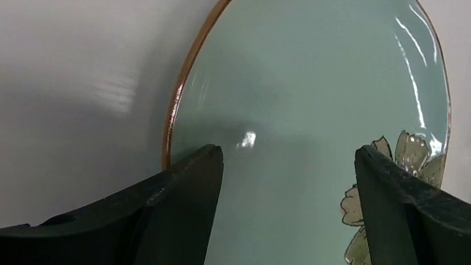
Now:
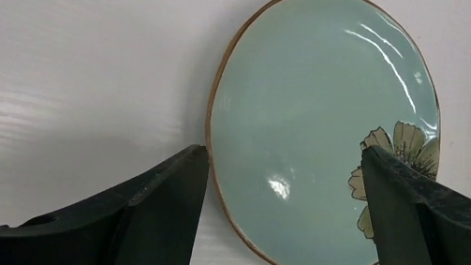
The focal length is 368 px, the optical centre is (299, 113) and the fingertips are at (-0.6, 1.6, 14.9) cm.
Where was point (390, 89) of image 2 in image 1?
[401, 91]
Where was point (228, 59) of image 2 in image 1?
[213, 25]
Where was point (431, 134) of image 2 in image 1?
[437, 150]
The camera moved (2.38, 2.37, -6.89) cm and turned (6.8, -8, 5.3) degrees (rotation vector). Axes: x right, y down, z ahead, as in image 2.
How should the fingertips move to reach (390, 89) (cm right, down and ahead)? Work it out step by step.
Same point in image 1: (401, 91)
Lens distortion: small
Without the rotation = (401, 91) rotated by (-6.8, 8, -5.3) degrees = (458, 122)
Parallax in x = 458 - 390 = 68 px
Pixels from centre = 458 - 299 = 159 px
Depth = (focal length * move right - pixels from centre * move ahead) / parallax = (368 * 2.38 - 159 * (-6.89)) / 68 = (875.84 - (-1095.51)) / 68 = 1971.35 / 68 = 29.0 cm
Right of the camera = (x - centre x) * depth / focal length = (390 - 299) * 29.0 / 368 = 7.2 cm
Down from the camera = (y - centre y) * depth / focal length = (89 - 113) * 29.0 / 368 = -1.9 cm
From the fingertips = (right, down, depth) - fingertips = (7.2, -1.9, 29.0) - (-0.6, 1.6, 14.9) = (7.8, -3.5, 14.1) cm
Between the fingers? no
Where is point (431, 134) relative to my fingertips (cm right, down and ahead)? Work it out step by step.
Same point in image 1: (437, 150)
Lens distortion: small
Without the rotation = (437, 150) rotated by (-6.8, 8, -5.3) degrees = (508, 182)
Parallax in x = 508 - 431 = 77 px
Pixels from centre = 508 - 299 = 209 px
Depth = (focal length * move right - pixels from centre * move ahead) / parallax = (368 * 2.38 - 209 * (-6.89)) / 77 = (875.84 - (-1440.01)) / 77 = 2315.85 / 77 = 30.1 cm
Right of the camera = (x - centre x) * depth / focal length = (431 - 299) * 30.1 / 368 = 10.8 cm
Down from the camera = (y - centre y) * depth / focal length = (134 - 113) * 30.1 / 368 = 1.7 cm
From the fingertips = (right, down, depth) - fingertips = (10.8, 1.7, 30.1) - (-0.6, 1.6, 14.9) = (11.4, 0.1, 15.2) cm
Between the fingers? no
